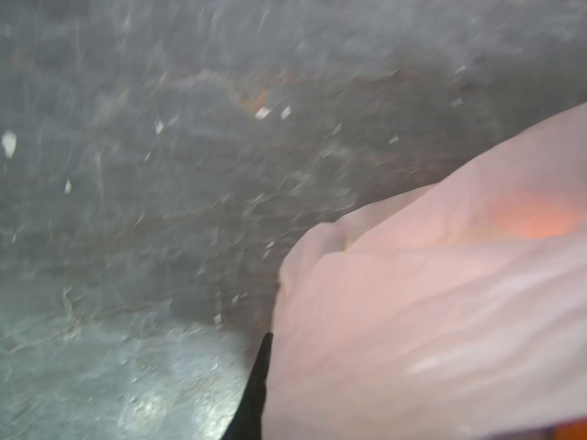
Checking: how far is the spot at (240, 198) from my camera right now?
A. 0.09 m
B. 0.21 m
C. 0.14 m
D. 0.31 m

C. 0.14 m

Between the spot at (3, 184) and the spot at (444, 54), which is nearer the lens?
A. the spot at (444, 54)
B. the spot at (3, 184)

B. the spot at (3, 184)

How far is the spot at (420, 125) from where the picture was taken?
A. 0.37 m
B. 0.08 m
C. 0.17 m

C. 0.17 m

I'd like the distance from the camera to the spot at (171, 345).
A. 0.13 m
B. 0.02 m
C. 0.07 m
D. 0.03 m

A. 0.13 m

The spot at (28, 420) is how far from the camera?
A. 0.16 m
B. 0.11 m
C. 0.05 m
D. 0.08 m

B. 0.11 m

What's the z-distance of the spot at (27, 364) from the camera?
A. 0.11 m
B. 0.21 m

A. 0.11 m

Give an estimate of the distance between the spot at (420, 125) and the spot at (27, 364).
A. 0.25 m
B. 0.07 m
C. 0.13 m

A. 0.25 m

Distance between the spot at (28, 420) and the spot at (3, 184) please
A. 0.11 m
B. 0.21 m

A. 0.11 m

